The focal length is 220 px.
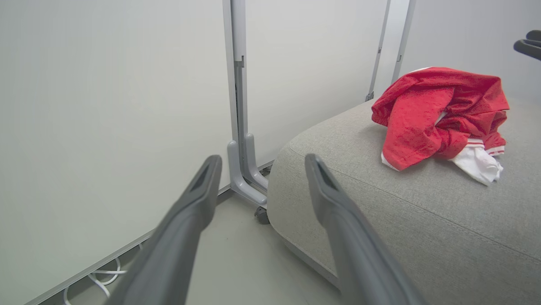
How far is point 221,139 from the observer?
0.697 metres

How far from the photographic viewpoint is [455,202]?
0.309 m

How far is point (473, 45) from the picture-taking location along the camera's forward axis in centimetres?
102.8

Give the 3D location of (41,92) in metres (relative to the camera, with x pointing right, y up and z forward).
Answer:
(-0.395, 0.103, 0.355)

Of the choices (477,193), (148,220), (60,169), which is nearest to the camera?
(477,193)

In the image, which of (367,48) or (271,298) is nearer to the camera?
(271,298)

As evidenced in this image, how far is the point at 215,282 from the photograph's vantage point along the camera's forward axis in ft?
1.865

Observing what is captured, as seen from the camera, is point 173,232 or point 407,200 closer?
point 173,232

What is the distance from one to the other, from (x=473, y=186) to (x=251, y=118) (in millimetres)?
602

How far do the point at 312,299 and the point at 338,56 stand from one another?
0.989 meters

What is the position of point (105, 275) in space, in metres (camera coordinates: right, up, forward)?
(-0.436, -0.326, 0.569)

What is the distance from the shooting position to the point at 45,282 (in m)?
0.451

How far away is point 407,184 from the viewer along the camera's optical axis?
1.141ft

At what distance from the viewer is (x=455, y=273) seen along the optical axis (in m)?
0.286

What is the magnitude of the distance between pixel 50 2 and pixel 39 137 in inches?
9.06

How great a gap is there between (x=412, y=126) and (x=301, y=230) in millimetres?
297

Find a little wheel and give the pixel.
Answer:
(262, 215)

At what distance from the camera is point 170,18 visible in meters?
0.466
